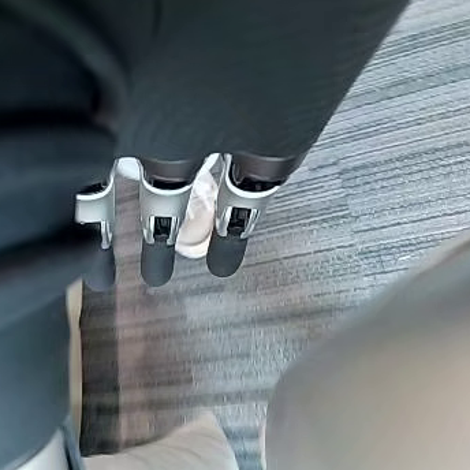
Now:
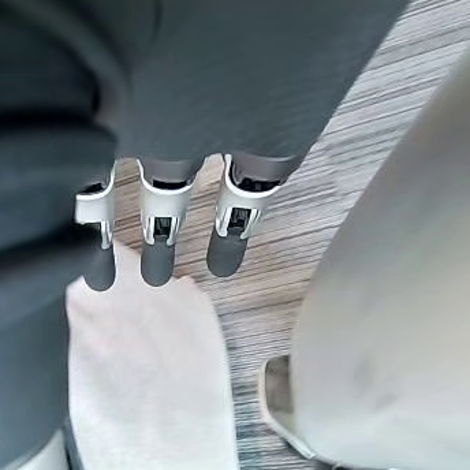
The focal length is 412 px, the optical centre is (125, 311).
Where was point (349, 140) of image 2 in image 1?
[372, 159]
